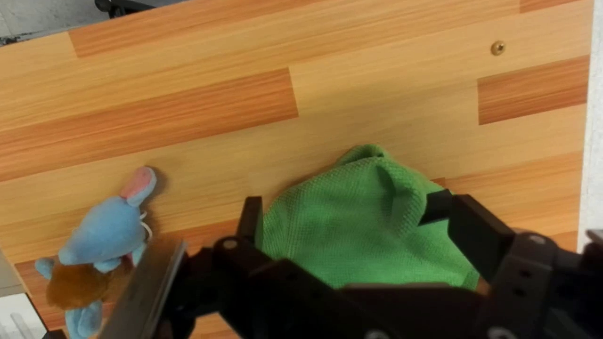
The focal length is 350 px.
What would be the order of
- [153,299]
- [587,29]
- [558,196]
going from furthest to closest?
1. [558,196]
2. [587,29]
3. [153,299]

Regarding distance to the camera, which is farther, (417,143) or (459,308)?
(417,143)

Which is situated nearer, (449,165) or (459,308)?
(459,308)

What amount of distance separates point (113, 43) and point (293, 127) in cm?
11.7

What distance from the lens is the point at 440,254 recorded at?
21.7cm

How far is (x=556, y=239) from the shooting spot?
240mm

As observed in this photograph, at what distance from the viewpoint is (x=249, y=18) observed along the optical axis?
200 millimetres

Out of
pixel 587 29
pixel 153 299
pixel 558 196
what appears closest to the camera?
pixel 153 299

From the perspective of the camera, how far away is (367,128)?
214 mm

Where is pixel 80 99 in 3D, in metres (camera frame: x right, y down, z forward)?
(-0.135, -0.043, 0.211)

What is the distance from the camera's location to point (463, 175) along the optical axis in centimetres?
22.5

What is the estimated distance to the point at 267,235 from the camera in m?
0.221

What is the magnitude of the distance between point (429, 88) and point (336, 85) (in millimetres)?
55

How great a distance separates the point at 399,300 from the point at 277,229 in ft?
0.447

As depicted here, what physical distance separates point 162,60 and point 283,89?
7.4cm

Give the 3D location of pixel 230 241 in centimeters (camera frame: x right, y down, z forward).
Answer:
(-2.3, 2.4, 11.4)

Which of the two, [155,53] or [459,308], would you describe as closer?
[459,308]

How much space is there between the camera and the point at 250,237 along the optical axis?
4.82 inches

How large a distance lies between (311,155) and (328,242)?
58 mm

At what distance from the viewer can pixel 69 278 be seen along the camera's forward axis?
0.699 ft

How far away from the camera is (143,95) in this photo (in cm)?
20.9

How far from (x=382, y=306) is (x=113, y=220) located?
181 mm

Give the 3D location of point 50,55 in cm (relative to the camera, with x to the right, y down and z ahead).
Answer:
(-15.0, -6.9, 20.7)
